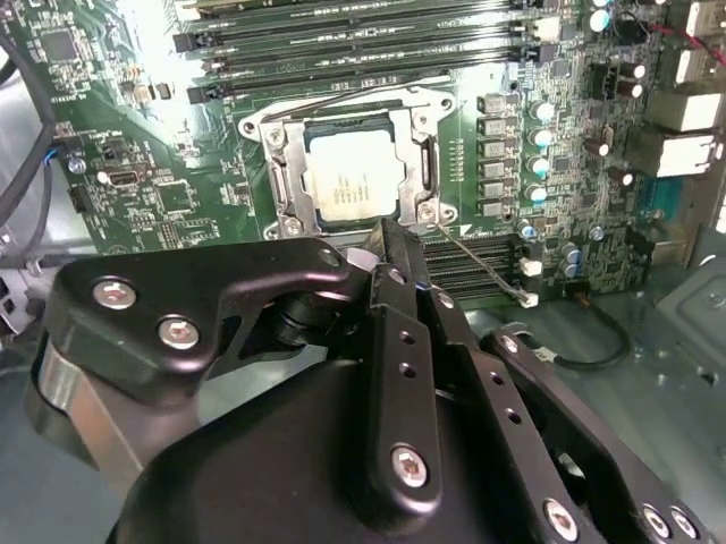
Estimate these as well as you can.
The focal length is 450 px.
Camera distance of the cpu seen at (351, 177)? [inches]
8.7 in
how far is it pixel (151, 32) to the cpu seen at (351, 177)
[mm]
108 mm
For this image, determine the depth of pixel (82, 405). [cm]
6.7 cm
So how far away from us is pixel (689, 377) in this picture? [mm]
194 mm
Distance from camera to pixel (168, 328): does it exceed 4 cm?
yes
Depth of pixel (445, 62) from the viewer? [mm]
204 mm
